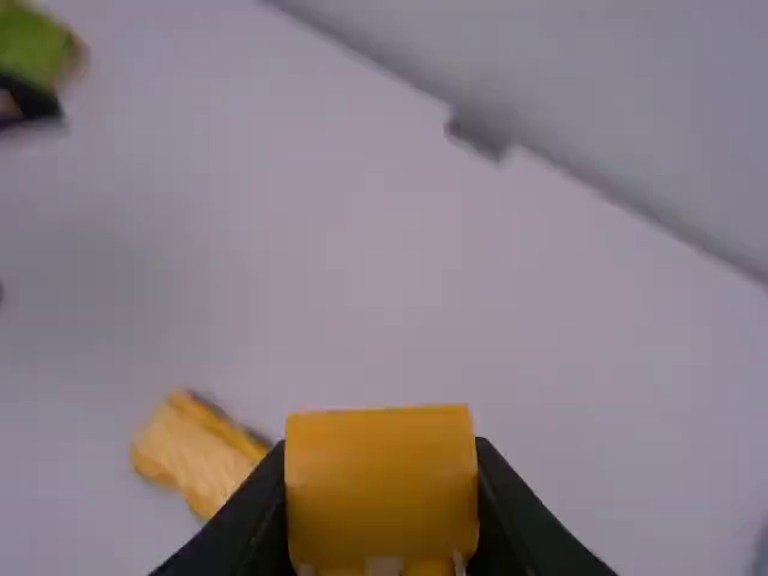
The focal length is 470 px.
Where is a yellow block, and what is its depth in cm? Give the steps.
Pixel: (382, 480)
Edge pixels: (287, 497), (476, 487)
Size in pixels = √((476 − 287)² + (497 − 487)²) = 189 px
Real size ≈ 3.0 cm
Depth = focal length × real size ÷ size in pixels = 470 × 3.0 ÷ 189 = 7.5 cm
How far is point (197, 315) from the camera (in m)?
0.388
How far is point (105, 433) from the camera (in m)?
0.349
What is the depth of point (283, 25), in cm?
52.8
